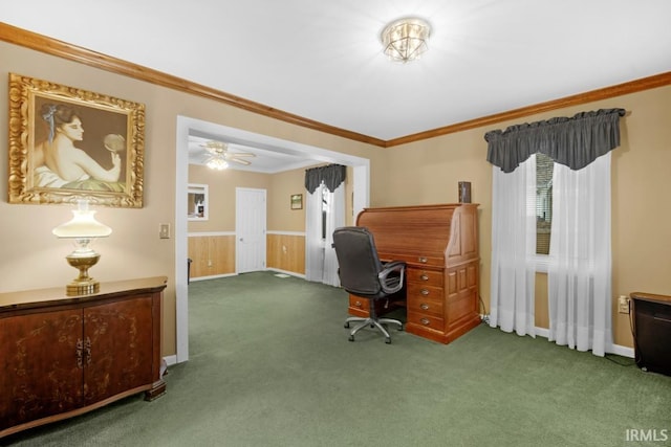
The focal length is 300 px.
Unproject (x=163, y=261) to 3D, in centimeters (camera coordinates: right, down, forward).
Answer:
(-144, 32, 249)

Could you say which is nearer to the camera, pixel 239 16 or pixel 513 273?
pixel 239 16

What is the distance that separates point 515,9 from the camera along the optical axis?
172cm

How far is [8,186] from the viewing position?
6.25 ft

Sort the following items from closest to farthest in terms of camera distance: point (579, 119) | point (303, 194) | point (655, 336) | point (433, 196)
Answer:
point (655, 336) → point (579, 119) → point (433, 196) → point (303, 194)

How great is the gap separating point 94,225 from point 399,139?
12.5ft

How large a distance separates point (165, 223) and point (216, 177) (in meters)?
4.30

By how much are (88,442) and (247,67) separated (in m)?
2.66

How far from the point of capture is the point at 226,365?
8.29 ft

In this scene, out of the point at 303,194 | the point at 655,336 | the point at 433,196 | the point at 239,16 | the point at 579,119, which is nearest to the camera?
the point at 239,16

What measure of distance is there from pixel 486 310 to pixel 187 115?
3845 millimetres

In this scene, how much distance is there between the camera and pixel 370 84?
2.69m

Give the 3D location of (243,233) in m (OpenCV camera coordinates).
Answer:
(-2.13, 0.24, 6.91)

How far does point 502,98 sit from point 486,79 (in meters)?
0.57

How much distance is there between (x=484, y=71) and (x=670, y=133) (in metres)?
1.68

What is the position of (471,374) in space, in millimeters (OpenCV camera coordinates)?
(1092, 1214, 2398)

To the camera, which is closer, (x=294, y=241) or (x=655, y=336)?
(x=655, y=336)

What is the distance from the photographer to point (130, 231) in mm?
2348

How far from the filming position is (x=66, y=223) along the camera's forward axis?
6.47ft

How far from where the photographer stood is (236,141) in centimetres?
306

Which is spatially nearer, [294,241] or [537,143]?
[537,143]

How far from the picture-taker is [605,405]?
1984 mm

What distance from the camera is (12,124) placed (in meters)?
1.90
